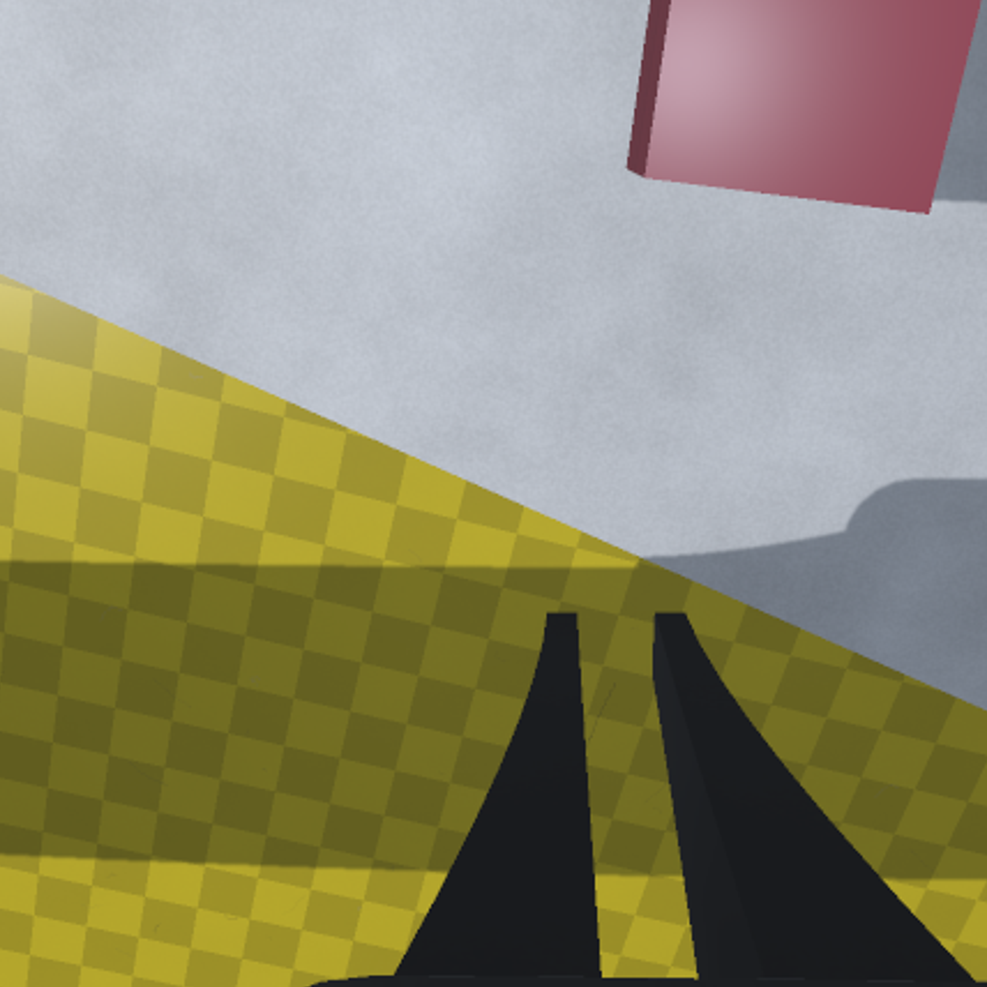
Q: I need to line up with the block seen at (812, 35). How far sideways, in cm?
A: Right by 2cm
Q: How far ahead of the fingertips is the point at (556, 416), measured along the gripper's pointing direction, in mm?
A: 22mm
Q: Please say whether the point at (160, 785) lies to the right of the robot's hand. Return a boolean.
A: False
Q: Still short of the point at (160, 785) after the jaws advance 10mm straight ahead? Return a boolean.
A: True
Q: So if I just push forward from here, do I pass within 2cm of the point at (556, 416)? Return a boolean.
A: False
